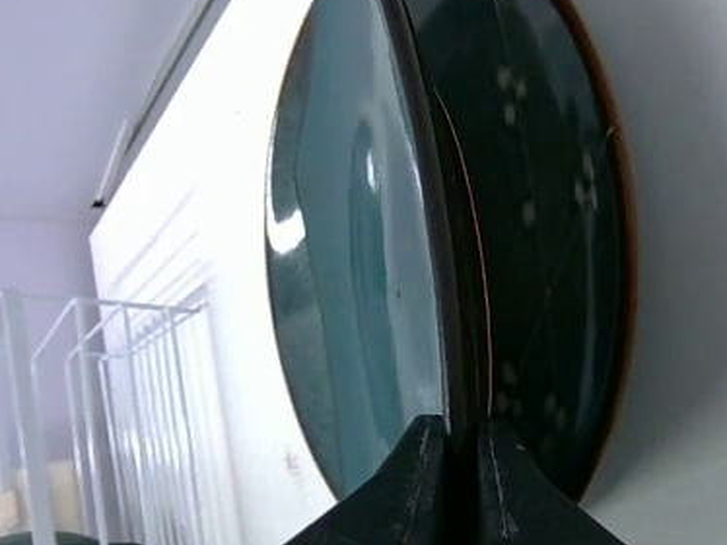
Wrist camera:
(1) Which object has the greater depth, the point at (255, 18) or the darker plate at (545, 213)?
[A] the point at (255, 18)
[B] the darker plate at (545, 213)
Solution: A
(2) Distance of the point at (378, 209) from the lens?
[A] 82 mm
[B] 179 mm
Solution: B
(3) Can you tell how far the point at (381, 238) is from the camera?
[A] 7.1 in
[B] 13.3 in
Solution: A
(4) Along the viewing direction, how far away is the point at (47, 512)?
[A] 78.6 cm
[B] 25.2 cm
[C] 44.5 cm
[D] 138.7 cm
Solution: C
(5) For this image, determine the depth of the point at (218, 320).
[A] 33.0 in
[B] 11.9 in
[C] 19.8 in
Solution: C
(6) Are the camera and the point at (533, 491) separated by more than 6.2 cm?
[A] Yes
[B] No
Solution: A
